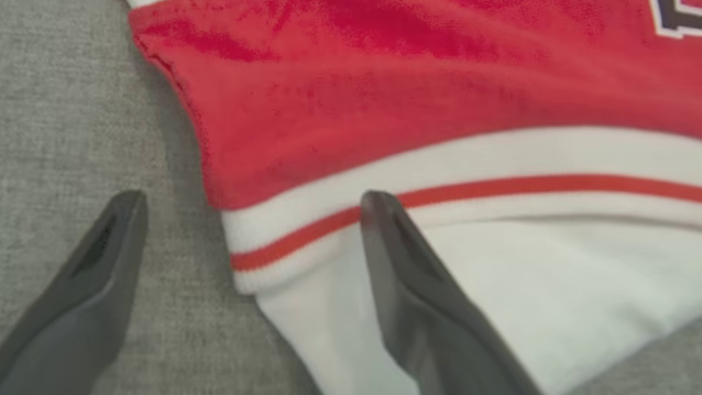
<question>distance from camera to the surface at column 183, row 173?</question>
<answer>That's 11.0cm.</answer>
<question>Does the camera see the surface at column 80, row 294 at a greater distance than the surface at column 44, row 199? Write 1 for yes and 0 for no.</question>
<answer>0</answer>
<question>Compute the depth of the surface at column 64, row 239 in camera coordinates.</question>
<answer>9.5cm, roughly.</answer>
<question>What distance separates the surface at column 158, row 381 from the camera?</question>
<answer>9.2cm, roughly.</answer>
<question>From the surface at column 64, row 239, how far is the surface at column 251, row 249?</question>
<answer>Estimated: 3.6cm.</answer>
